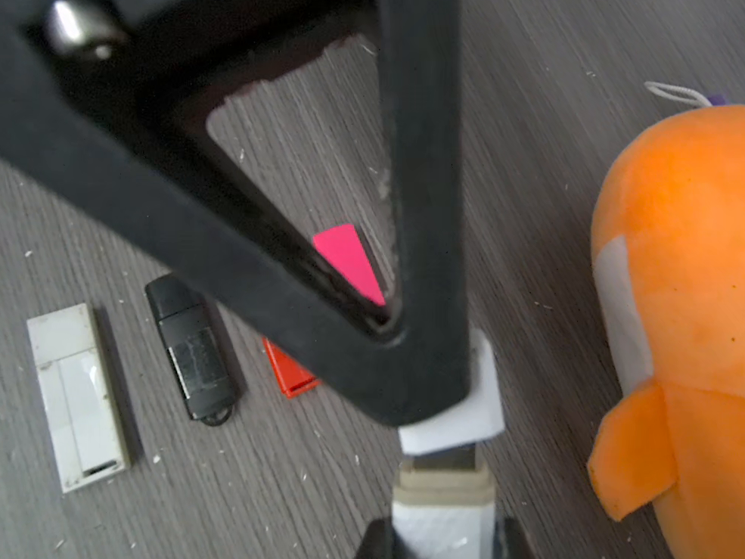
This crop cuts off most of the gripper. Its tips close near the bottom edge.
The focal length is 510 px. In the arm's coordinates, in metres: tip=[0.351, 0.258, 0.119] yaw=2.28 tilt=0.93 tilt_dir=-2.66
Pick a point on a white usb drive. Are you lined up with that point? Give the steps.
White usb drive: at (443, 513)
Where the gripper would land if lowered straight down: (451, 543)
Error right in the picture ≈ -0.005 m
Error up in the picture ≈ 0.005 m
Picture right, in the arm's axes = (cos(yaw), sin(yaw)) = (cos(2.28), sin(2.28)) = (-0.651, 0.759)
Picture up, in the arm's axes = (-sin(yaw), cos(yaw)) = (-0.759, -0.651)
Move = error right × picture right + error up × picture up = -0.005 × (-0.651, 0.759) + 0.005 × (-0.759, -0.651) = (-0.001, -0.007) m
New position = tip + move = (0.351, 0.258) + (-0.001, -0.007) = (0.350, 0.251) m
Length of the move = √((-0.001)² + (-0.007)²) = 0.007 m
Lined up (within 0.02 m)? 0.007 < 0.02, so yes
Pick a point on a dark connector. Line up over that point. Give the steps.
Dark connector: at (441, 461)
Where the gripper would land if lowered straight down: (451, 543)
Error right in the picture ≈ -0.005 m
Error up in the picture ≈ 0.012 m
Picture right, in the arm's axes = (cos(yaw), sin(yaw)) = (cos(2.28), sin(2.28)) = (-0.651, 0.759)
Picture up, in the arm's axes = (-sin(yaw), cos(yaw)) = (-0.759, -0.651)
Move = error right × picture right + error up × picture up = -0.005 × (-0.651, 0.759) + 0.012 × (-0.759, -0.651) = (-0.006, -0.012) m
New position = tip + move = (0.351, 0.258) + (-0.006, -0.012) = (0.345, 0.246) m
Length of the move = √((-0.006)² + (-0.012)²) = 0.013 m
Lined up before the move (within 0.02 m)? 0.013 < 0.02, so yes
